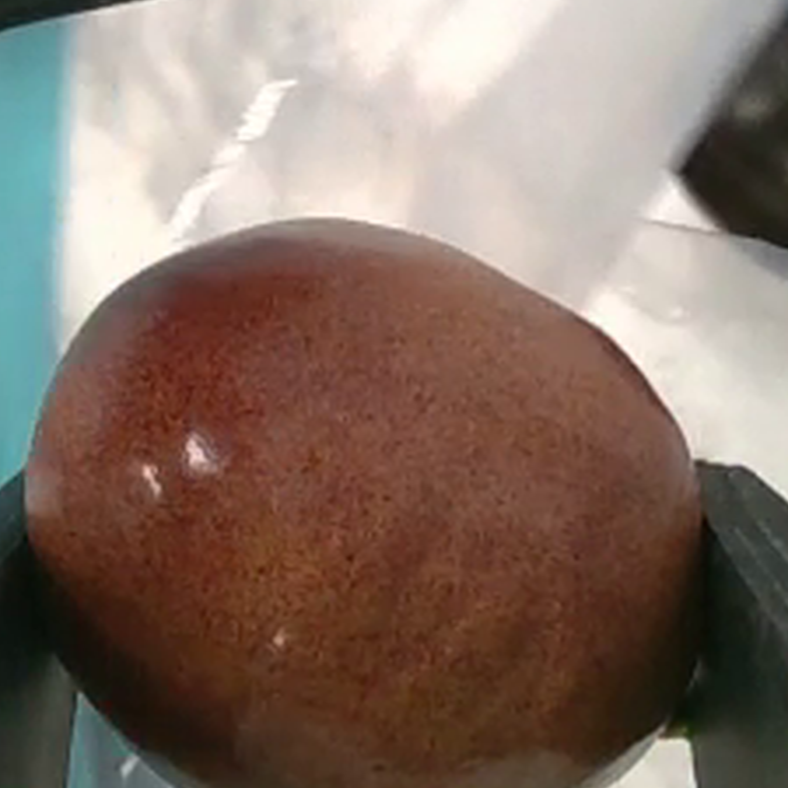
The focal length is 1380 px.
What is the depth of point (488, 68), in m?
0.374
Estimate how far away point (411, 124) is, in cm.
39.2
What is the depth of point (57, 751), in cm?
11.5
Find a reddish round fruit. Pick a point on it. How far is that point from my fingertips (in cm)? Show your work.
Where the fingertips would meet: pixel (391, 484), depth ~ 14.9 cm
Reddish round fruit: pixel (362, 502), depth ~ 10.5 cm
Forward = object depth - fingertip depth = 10.5 - 14.9 = -4.4 cm
Right of the fingertips ~ 0.0 cm
Down from the fingertips ~ -0.4 cm
Distance = sqrt(forward**2 + right**2 + down**2) = sqrt((-4.4)**2 + 0.0**2 + (-0.4)**2) = 4.4 cm
